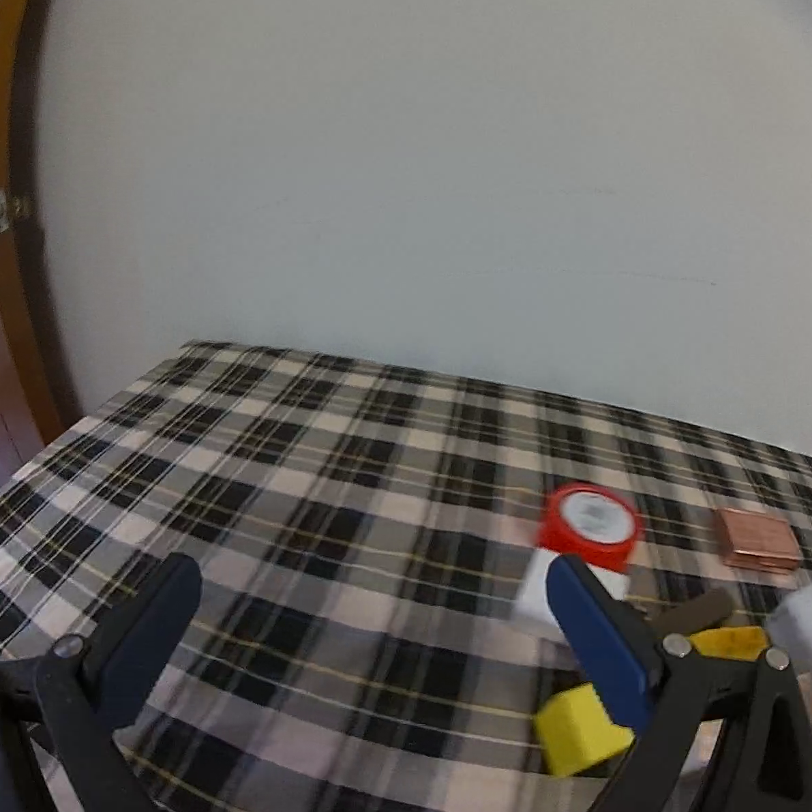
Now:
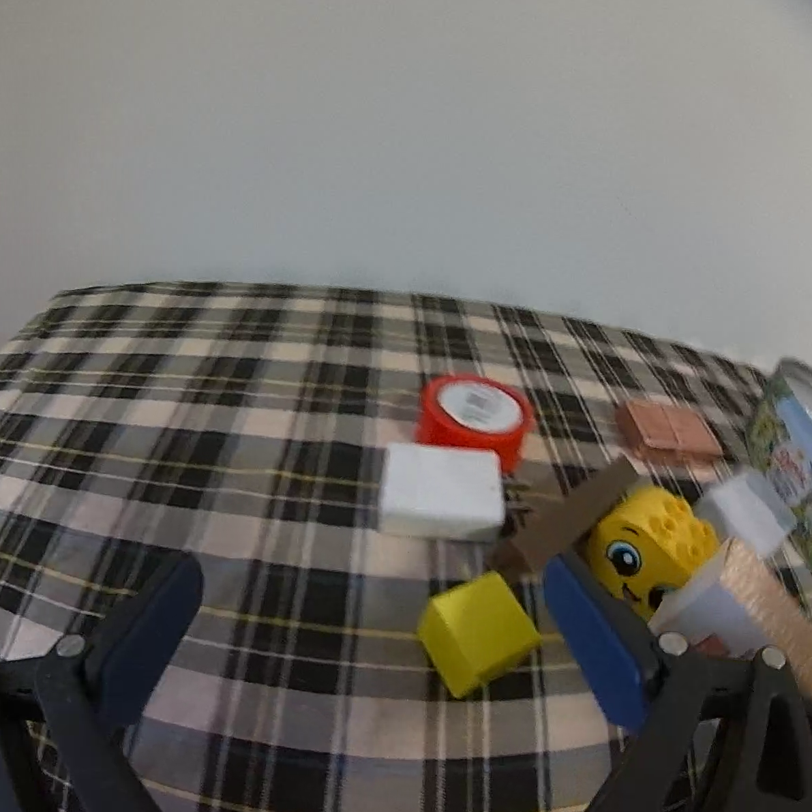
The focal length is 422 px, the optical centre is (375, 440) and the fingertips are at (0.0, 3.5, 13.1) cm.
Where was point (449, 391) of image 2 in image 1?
[570, 501]
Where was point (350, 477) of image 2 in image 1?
[476, 568]
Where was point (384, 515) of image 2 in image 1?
[506, 607]
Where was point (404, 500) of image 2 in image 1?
[528, 596]
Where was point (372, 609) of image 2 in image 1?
[487, 690]
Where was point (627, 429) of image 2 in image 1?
[720, 536]
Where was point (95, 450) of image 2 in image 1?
[232, 508]
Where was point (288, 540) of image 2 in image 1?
[417, 620]
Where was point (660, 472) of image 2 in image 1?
[746, 580]
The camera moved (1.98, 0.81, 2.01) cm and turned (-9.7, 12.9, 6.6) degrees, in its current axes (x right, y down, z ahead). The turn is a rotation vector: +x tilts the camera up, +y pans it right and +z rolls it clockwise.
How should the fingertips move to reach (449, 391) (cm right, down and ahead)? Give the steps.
In image 1: (570, 501)
Lens distortion: too large to triangulate
Depth: about 20.2 cm
Right of the camera = (x - centre x) * depth / focal length = (449 - 375) * 20.2 / 422 = 3.5 cm
Down from the camera = (y - centre y) * depth / focal length = (391 - 440) * 20.2 / 422 = -2.3 cm
Offset = (right, down, depth) - fingertips = (3.5, -2.3, 20.2) - (0.0, 3.5, 13.1) = (3.5, -5.8, 7.1) cm
Between the fingers? no
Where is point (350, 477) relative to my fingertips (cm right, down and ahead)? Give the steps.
In image 1: (476, 568)
Lens distortion: too large to triangulate
Depth: about 18.8 cm
Right of the camera = (x - centre x) * depth / focal length = (350 - 375) * 18.8 / 422 = -1.1 cm
Down from the camera = (y - centre y) * depth / focal length = (477 - 440) * 18.8 / 422 = 1.6 cm
Offset = (right, down, depth) - fingertips = (-1.1, 1.6, 18.8) - (0.0, 3.5, 13.1) = (-1.1, -1.9, 5.7) cm
Between the fingers? no
